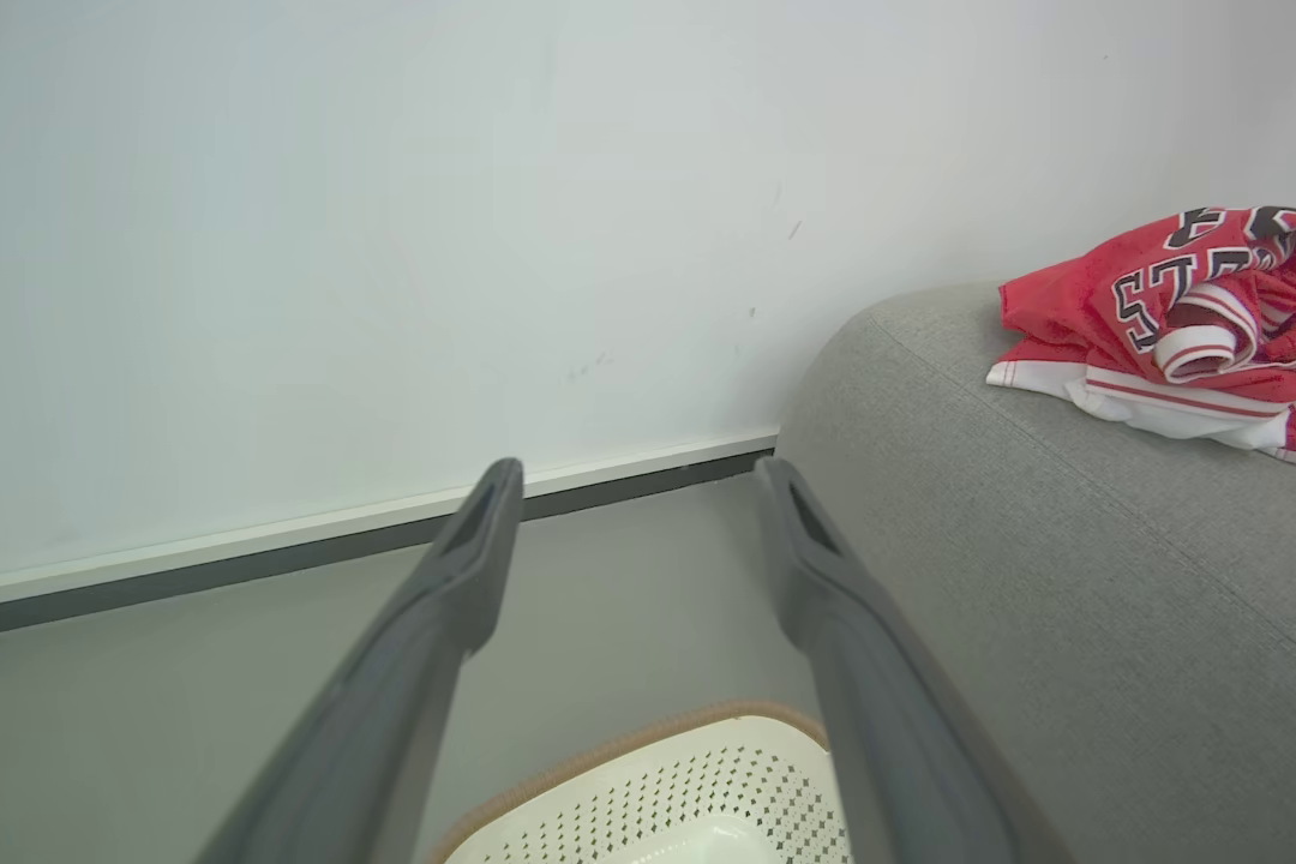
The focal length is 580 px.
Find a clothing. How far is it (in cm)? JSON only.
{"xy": [1191, 331], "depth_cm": 32.2}
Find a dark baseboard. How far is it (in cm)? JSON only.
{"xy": [65, 604], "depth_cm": 51.6}
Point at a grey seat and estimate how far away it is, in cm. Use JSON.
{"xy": [1143, 580], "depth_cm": 34.1}
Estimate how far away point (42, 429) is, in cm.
43.2
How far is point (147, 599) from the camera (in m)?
0.55
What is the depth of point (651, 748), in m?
0.39
